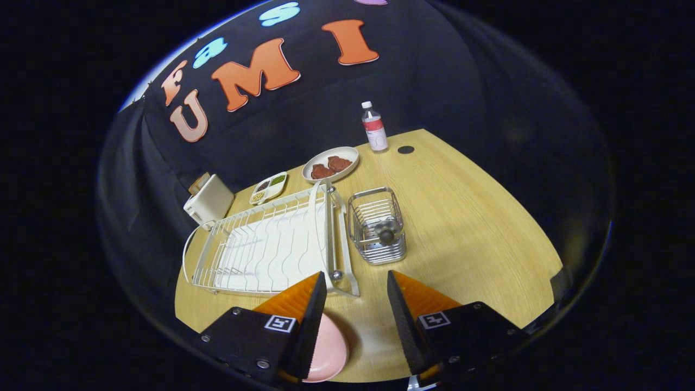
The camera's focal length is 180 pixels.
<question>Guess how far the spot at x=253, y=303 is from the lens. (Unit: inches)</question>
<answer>Somewhere near 10.3 in.</answer>
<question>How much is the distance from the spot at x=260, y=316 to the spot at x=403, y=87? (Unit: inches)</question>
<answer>29.9 in</answer>
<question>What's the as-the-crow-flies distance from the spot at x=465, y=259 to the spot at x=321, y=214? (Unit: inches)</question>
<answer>My estimate is 12.2 in.</answer>
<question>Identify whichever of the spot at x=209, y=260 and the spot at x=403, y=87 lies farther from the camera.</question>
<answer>The spot at x=403, y=87 sits farther back.</answer>
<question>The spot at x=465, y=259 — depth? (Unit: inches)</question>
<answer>Roughly 9.0 in from the viewpoint.</answer>
